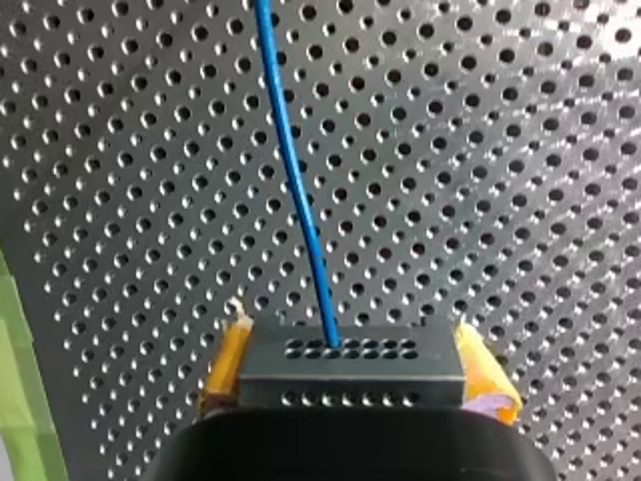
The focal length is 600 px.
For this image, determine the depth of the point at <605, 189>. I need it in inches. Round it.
13 inches
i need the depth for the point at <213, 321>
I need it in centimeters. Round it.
38 centimeters
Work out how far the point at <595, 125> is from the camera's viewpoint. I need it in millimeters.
327 millimeters
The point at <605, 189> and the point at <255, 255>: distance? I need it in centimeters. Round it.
21 centimeters
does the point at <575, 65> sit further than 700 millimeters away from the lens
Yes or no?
no
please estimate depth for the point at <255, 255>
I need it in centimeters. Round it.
37 centimeters
